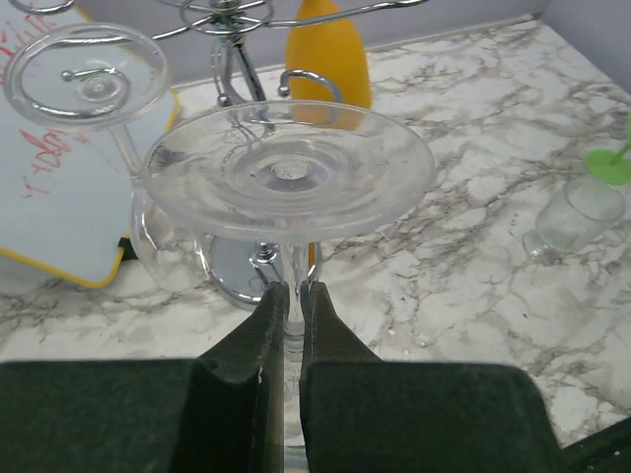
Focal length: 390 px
which is nearer, the surface at (392,61) or the surface at (602,149)
[A] the surface at (602,149)
[B] the surface at (392,61)
[A] the surface at (602,149)
What's the length of the vector from the surface at (117,181) to the surface at (191,89)?
[A] 0.125 metres
[B] 0.269 metres
[B] 0.269 metres
Estimate the distance between the camera and the surface at (525,341).
[A] 0.874 metres
[B] 0.464 metres
[B] 0.464 metres
Which one is farther, camera-wise: the surface at (98,320) or the surface at (191,89)?
[A] the surface at (98,320)
[B] the surface at (191,89)
[B] the surface at (191,89)
How much is the distance from the surface at (392,61) to the surface at (98,320)?
[A] 0.668 metres
[B] 0.938 metres
[C] 1.318 metres
[A] 0.668 metres
Which lies at the greater depth: the surface at (614,412) or the surface at (117,181)?
[A] the surface at (614,412)
[B] the surface at (117,181)
[B] the surface at (117,181)
What distance is there between the surface at (614,412) and the surface at (525,341)?
[A] 0.064 metres
[B] 0.111 metres
[B] 0.111 metres
